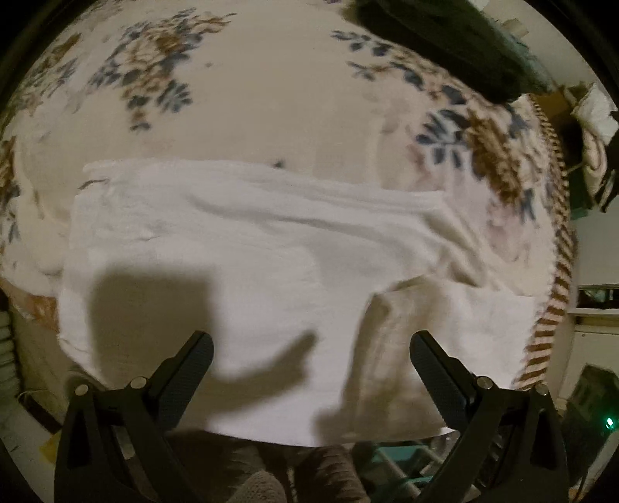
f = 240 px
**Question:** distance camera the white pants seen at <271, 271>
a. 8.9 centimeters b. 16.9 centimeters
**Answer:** b

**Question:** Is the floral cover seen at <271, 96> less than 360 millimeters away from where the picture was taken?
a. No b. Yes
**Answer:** b

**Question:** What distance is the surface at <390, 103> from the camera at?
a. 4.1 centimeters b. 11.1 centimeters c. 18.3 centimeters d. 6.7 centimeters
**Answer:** c

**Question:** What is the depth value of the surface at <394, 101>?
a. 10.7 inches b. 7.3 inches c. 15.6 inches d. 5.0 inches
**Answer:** b

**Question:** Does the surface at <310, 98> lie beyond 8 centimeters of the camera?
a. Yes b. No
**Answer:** a

